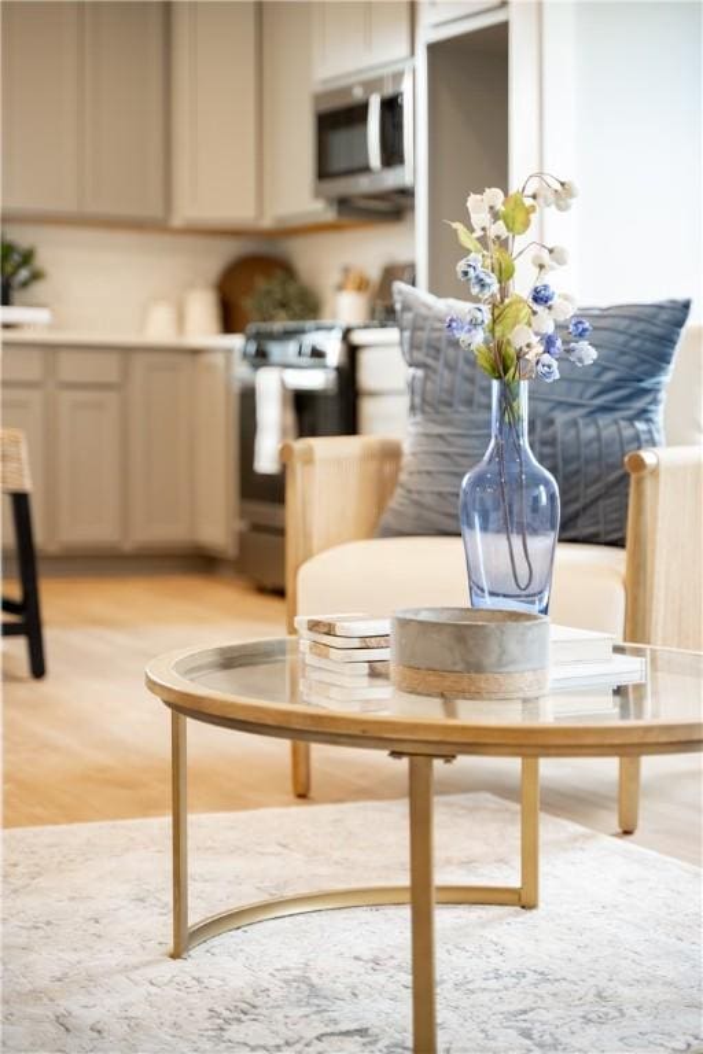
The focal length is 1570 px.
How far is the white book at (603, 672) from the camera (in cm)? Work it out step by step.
Edge pixels: (549, 677), (645, 670)
True size: about 9.9 cm
Size in the image = sqrt((645 - 549)^2 + (677 - 670)^2) = 96 px
Depth = focal length * true size / size in the image = 1570 * 9.9 / 96 = 161.9 cm
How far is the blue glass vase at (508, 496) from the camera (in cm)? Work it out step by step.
Edge pixels: (510, 384), (508, 610)
True size: about 27.4 cm
Size in the image = sqrt((510 - 508)^2 + (610 - 384)^2) = 226 px
Depth = focal length * true size / size in the image = 1570 * 27.4 / 226 = 190.3 cm
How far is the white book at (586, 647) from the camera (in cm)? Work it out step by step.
Edge pixels: (549, 644), (614, 644)
True size: about 6.8 cm
Size in the image = 614 - 549 = 65 px
Depth = focal length * true size / size in the image = 1570 * 6.8 / 65 = 164.2 cm
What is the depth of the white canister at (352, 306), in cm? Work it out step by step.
Edge pixels: (352, 291), (352, 326)
True size: about 13.7 cm
Size in the image = 326 - 291 = 35 px
Depth = focal length * true size / size in the image = 1570 * 13.7 / 35 = 614.5 cm
